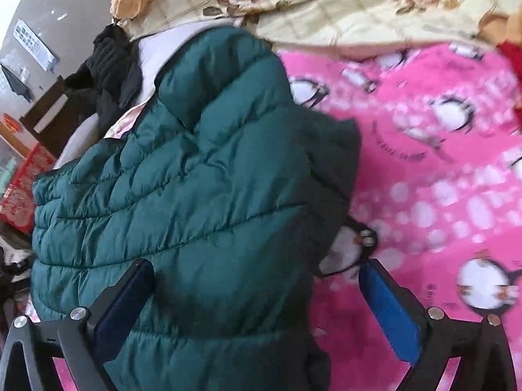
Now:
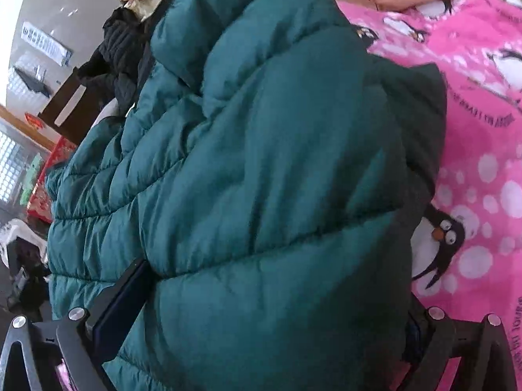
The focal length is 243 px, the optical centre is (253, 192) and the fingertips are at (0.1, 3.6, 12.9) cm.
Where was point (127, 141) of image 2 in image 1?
[128, 160]
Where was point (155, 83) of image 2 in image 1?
[158, 118]
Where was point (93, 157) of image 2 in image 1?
[93, 170]
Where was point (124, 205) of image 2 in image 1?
[124, 208]
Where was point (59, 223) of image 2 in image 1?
[61, 222]
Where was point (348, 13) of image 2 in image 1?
[311, 68]
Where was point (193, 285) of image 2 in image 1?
[187, 250]
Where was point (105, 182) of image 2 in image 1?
[106, 191]
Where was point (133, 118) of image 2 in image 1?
[135, 142]
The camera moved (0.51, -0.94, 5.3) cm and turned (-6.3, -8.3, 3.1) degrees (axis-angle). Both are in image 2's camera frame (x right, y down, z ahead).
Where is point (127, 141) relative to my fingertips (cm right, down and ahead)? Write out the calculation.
Same point in image 1: (128, 160)
Lens distortion: significant, but it mostly cancels in the depth
With the camera's turn undone = (128, 160) rotated by (6.3, 8.3, -3.1) degrees = (166, 141)
Parallax in x = 166 − 127 = 39 px
Pixels from centre = 166 − 253 = -87 px
Depth = (focal length × move right − pixels from centre × move ahead) ÷ parallax = (243 × 0.51 − (-87) × 5.3) ÷ 39 = (123.93 − (-461.1)) ÷ 39 = 585.03 ÷ 39 = 15.0 cm
Right of the camera ≈ -8.7 cm
Down from the camera ≈ -3.5 cm
Offset = (right, down, depth) − fingertips = (-8.7, -3.5, 15.0) − (0.1, 3.6, 12.9) = (-8.8, -7.1, 2.1) cm
Between the fingers? no
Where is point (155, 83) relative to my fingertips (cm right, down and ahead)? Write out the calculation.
Same point in image 1: (158, 118)
Lens distortion: too large to triangulate
Depth by eye ≈ 12.6 cm
Right of the camera ≈ -5.8 cm
Down from the camera ≈ -6.5 cm
Offset = (right, down, depth) − fingertips = (-5.8, -6.5, 12.6) − (0.1, 3.6, 12.9) = (-5.9, -10.1, -0.3) cm
Between the fingers? no
